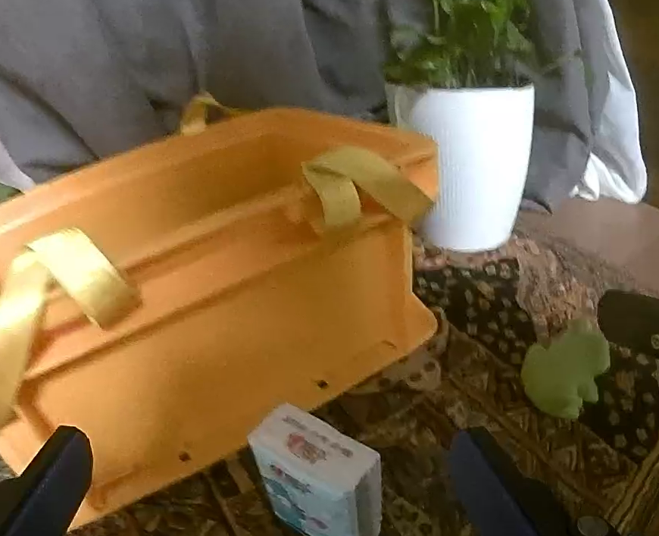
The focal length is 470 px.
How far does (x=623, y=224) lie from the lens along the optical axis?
458 millimetres

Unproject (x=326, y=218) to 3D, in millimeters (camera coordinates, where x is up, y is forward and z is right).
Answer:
(22, 210, -1)

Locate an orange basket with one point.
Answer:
[199,302]

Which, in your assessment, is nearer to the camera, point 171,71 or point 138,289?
point 138,289

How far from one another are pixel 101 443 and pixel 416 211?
0.210 metres

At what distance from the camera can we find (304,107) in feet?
1.463

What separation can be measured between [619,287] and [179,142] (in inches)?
15.49

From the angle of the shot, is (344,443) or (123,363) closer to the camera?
(344,443)

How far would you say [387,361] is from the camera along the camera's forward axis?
29.7 centimetres

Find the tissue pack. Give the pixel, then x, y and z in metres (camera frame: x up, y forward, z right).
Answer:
(320, 480), at (-0.080, 0.163, -0.002)

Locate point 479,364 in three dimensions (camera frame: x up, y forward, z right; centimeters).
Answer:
(-6.4, 30.2, 10.3)

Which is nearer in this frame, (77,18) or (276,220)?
(276,220)

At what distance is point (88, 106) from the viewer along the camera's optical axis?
1.143ft

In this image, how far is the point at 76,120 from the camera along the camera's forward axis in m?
0.356

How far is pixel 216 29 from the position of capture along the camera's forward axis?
0.359m

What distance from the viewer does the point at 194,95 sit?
0.409 m

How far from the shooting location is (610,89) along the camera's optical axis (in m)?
0.471

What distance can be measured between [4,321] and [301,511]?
0.485ft

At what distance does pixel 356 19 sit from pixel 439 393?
39.0cm
